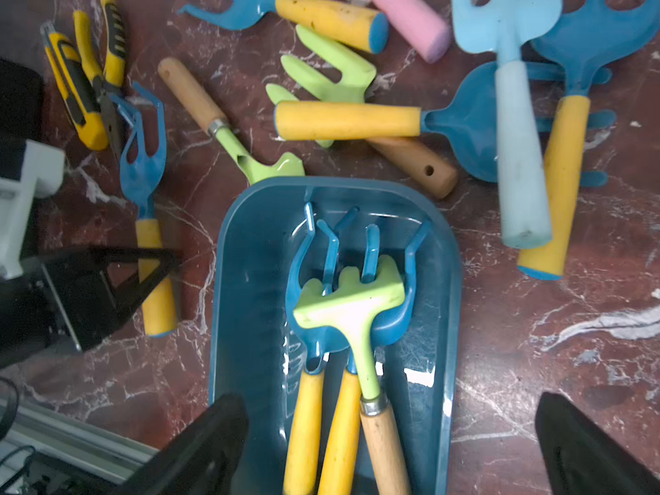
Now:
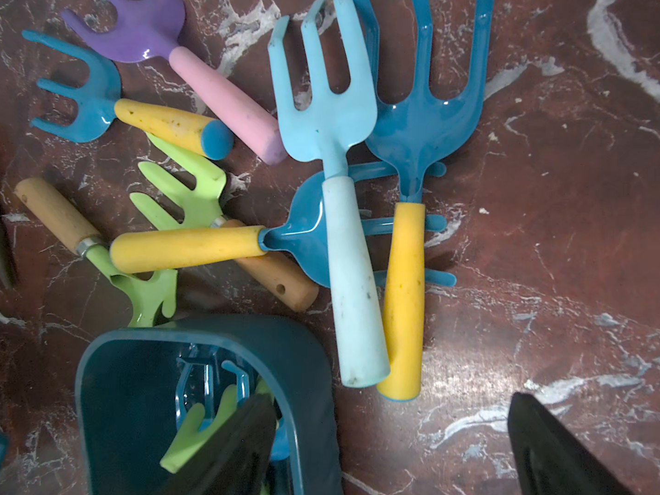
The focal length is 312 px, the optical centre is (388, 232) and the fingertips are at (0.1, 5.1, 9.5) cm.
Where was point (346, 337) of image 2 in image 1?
[519, 195]
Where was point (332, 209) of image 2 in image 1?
[510, 88]
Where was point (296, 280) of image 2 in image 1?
[442, 165]
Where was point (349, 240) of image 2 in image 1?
[526, 115]
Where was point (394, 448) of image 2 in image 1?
[502, 348]
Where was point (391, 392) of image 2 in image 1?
[541, 264]
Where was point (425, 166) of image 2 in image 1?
[595, 67]
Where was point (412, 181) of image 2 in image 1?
[581, 79]
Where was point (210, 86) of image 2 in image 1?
out of view
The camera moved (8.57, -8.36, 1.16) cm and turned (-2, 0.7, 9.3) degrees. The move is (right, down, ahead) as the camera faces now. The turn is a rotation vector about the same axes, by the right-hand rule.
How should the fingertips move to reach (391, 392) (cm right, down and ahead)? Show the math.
In image 1: (541, 264)
Lens distortion: small
Corrected for the turn = (541, 264) rotated by (2, -0.7, -9.3) degrees = (538, 228)
Parallax in y = 228 − 392 = -164 px
Pixels from centre = 228 − 232 = -4 px
Depth = (focal length × move down − pixels from centre × move ahead) / parallax = (312 × (-8.36) − (-4) × 1.16) / (-164) = (-2608.32 − (-4.64)) / (-164) = -2603.68 / (-164) = 15.9 cm
Right of the camera ≈ 0.1 cm
Down from the camera ≈ 7.6 cm
From the fingertips = (right, down, depth) − fingertips = (0.1, 7.6, 15.9) − (0.1, 5.1, 9.5) = (0.0, 2.5, 6.4) cm
Would closing now pinch that exact spot? no
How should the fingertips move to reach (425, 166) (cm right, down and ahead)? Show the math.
In image 1: (595, 67)
Lens distortion: small
Corrected for the turn = (595, 67) rotated by (2, -0.7, -9.3) degrees = (563, 22)
Parallax in y = 22 − 166 = -144 px
Pixels from centre = 22 − 232 = -210 px
Depth = (focal length × move down − pixels from centre × move ahead) / parallax = (312 × (-8.36) − (-210) × 1.16) / (-144) = (-2608.32 − (-243.6)) / (-144) = -2364.72 / (-144) = 16.4 cm
Right of the camera ≈ 1.9 cm
Down from the camera ≈ -3.2 cm
From the fingertips = (right, down, depth) − fingertips = (1.9, -3.2, 16.4) − (0.1, 5.1, 9.5) = (1.8, -8.3, 6.9) cm
Would closing now pinch that exact spot? no
